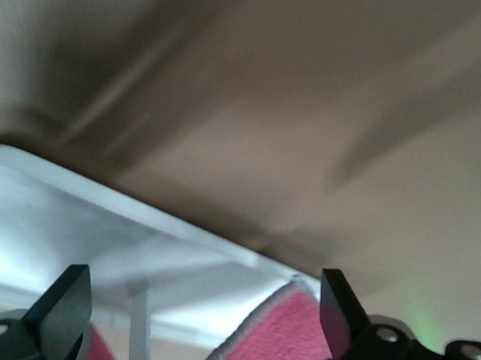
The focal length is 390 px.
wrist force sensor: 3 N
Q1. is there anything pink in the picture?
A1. yes, there is

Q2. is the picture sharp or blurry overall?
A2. blurry

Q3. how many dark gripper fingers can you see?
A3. there are two dark gripper fingers in view.

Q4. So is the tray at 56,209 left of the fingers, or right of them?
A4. left

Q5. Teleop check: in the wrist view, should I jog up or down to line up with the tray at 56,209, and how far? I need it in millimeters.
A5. 35 mm up

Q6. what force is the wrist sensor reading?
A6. the wrist sensor is reading 3 N.

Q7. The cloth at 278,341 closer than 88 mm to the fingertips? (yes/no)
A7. yes

